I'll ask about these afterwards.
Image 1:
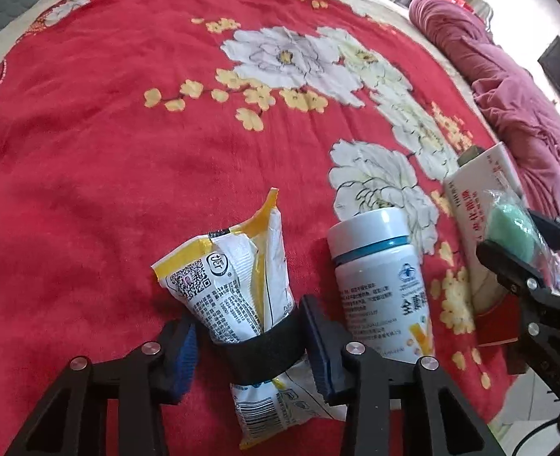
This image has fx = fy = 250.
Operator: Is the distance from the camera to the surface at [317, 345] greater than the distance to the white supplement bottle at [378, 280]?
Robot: no
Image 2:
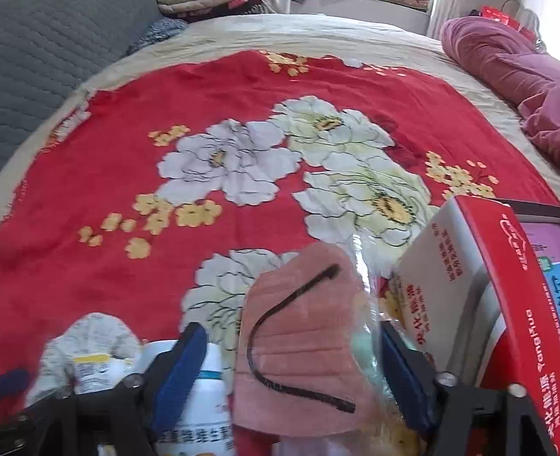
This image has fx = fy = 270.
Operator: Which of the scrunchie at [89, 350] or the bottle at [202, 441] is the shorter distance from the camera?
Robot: the bottle
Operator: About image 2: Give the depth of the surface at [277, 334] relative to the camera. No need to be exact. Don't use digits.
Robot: thirteen centimetres
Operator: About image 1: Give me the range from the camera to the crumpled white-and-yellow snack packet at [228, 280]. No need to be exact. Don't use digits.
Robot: nine centimetres
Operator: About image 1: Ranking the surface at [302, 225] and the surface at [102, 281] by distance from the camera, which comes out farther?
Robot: the surface at [302, 225]
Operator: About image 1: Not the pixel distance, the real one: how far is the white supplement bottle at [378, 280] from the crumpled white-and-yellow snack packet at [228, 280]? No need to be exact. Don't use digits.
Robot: seven centimetres
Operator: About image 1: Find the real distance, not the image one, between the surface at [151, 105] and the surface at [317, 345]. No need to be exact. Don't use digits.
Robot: eighteen centimetres
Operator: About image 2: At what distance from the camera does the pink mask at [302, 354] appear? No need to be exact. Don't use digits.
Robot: eleven centimetres
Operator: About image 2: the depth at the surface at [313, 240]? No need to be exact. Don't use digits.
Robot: twenty-one centimetres
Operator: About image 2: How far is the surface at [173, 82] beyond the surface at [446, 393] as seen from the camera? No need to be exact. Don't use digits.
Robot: thirty-seven centimetres
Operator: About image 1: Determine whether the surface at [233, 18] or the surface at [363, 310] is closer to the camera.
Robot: the surface at [363, 310]
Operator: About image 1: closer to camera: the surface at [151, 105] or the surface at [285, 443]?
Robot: the surface at [285, 443]
